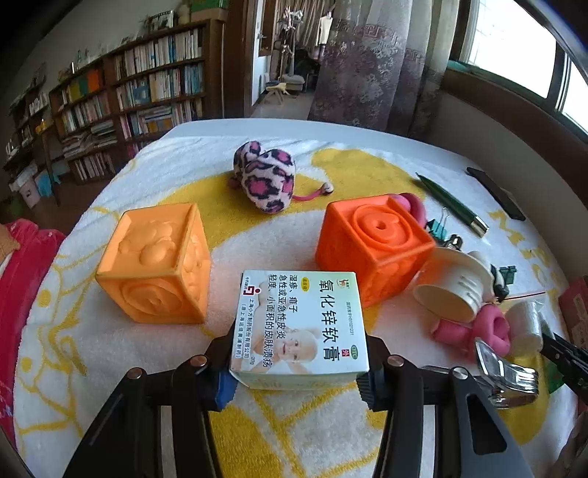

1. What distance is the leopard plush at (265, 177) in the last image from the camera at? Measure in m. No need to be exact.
0.17 meters
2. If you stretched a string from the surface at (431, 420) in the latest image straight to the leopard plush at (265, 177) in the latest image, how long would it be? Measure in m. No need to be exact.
0.21 meters
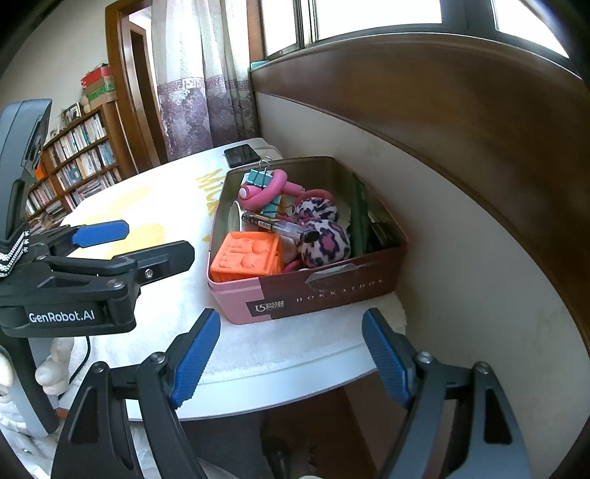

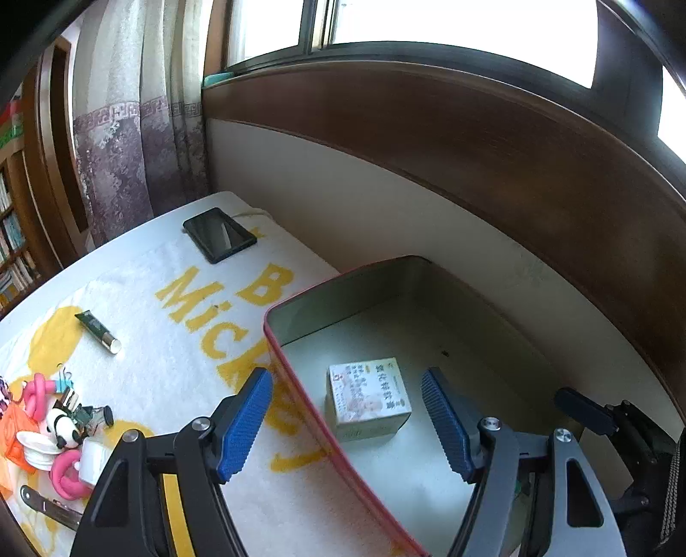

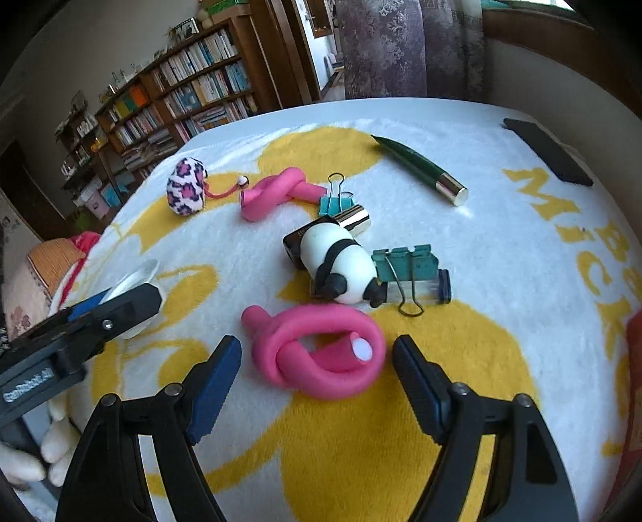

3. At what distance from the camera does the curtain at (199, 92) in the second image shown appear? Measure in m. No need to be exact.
0.72 meters
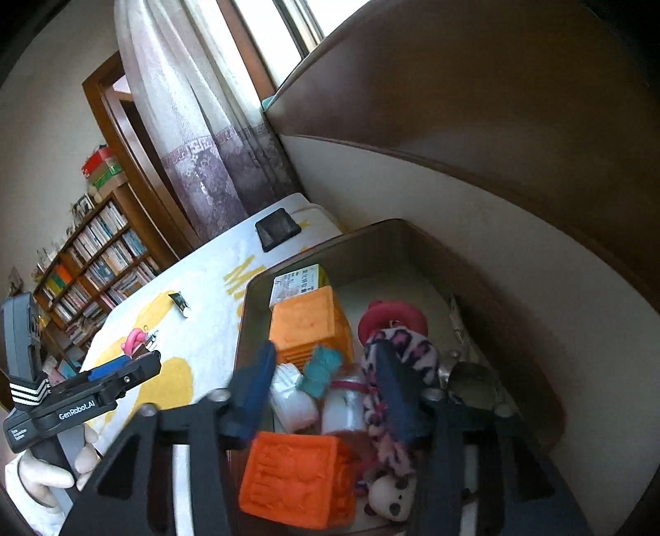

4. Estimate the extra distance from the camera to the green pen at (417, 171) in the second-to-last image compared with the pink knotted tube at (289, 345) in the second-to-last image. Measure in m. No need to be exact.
0.08 meters
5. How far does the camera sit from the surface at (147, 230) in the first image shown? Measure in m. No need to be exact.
0.11 meters
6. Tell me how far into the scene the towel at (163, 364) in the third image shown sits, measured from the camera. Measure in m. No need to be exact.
0.21 meters
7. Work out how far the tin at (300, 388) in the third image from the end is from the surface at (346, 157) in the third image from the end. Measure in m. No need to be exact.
0.26 meters
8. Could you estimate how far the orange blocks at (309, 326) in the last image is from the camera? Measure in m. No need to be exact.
0.18 meters
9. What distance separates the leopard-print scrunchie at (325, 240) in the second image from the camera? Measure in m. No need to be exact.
0.20 meters
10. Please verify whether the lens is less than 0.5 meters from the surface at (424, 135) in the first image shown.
nope
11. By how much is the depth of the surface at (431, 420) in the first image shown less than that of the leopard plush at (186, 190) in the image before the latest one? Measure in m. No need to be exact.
0.12 meters
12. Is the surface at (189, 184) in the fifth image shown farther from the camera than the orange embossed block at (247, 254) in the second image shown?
yep
